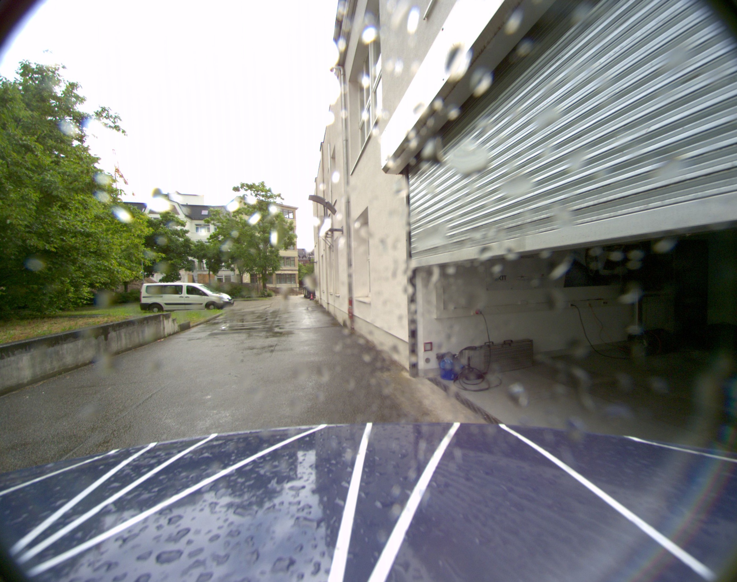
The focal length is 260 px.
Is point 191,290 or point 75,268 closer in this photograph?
point 75,268

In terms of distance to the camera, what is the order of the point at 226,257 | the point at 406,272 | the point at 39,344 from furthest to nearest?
the point at 226,257, the point at 39,344, the point at 406,272

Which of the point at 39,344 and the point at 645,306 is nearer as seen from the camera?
the point at 39,344

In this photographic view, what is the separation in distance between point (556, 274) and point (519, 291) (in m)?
3.07

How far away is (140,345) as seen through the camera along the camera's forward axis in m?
7.00

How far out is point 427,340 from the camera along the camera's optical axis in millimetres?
3934

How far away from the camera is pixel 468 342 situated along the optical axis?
4.11 metres

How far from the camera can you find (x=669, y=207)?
1119 mm

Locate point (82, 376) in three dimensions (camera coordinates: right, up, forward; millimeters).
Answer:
(-5556, -1600, 4997)

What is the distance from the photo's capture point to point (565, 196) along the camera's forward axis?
1.54m

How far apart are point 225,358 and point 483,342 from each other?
5.62 metres

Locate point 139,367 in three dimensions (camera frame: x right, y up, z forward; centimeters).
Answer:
(-499, -158, 560)

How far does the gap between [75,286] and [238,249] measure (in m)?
24.8

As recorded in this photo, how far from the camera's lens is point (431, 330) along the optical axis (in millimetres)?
3938

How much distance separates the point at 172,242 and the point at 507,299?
111ft

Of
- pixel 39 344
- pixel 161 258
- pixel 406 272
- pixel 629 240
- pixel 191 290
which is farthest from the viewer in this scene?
pixel 191 290

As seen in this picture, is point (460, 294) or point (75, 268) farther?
point (75, 268)

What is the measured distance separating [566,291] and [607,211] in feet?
13.2

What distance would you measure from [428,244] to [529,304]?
2.51m

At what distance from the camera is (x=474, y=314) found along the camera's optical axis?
13.7 ft

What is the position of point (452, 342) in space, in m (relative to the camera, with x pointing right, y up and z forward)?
(1.29, -0.75, 4.04)

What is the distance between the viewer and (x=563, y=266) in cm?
158

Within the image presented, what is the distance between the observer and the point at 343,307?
9090mm
